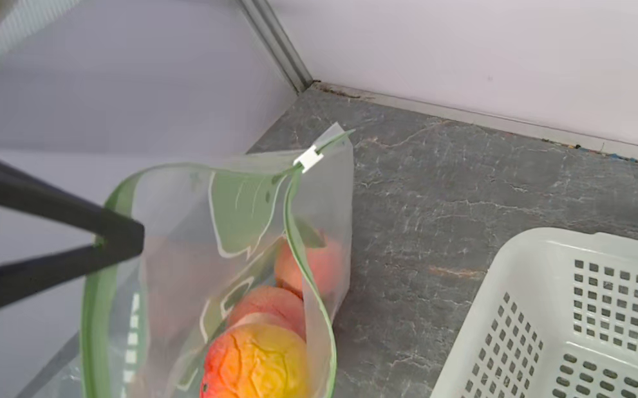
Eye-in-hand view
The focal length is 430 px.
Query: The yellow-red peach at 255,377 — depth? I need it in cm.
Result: 27cm.
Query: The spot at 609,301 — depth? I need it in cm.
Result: 27cm.
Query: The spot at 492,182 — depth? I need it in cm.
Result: 47cm.
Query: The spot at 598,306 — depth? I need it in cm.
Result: 28cm.
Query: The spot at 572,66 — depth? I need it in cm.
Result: 40cm.
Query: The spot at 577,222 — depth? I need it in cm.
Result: 38cm.
